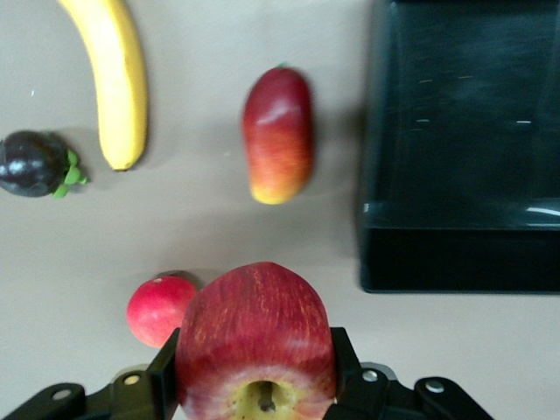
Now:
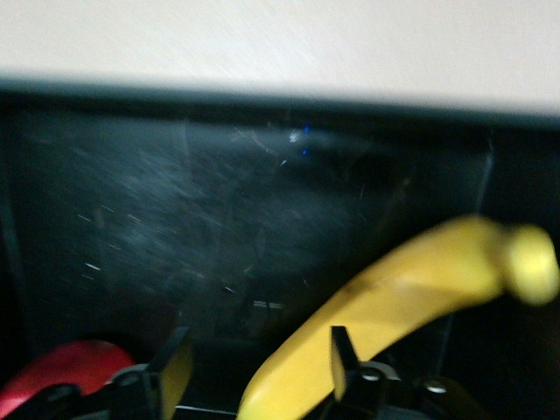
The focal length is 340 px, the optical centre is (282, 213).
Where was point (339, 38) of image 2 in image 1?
out of view
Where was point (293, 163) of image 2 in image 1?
out of view
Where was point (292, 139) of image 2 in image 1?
out of view
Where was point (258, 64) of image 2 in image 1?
out of view
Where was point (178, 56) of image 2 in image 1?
out of view
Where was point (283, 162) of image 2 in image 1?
out of view
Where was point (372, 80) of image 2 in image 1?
out of view
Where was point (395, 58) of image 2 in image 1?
out of view
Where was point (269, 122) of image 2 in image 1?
out of view
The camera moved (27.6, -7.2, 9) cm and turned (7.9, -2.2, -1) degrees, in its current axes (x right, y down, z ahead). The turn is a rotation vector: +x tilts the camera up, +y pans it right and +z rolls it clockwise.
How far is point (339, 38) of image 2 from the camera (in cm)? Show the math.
Match in image 1: out of view, so can't triangulate
Depth by eye ≈ 17.6 cm
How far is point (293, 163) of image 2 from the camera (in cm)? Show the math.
Match in image 1: out of view, so can't triangulate
Depth by eye ≈ 19.6 cm
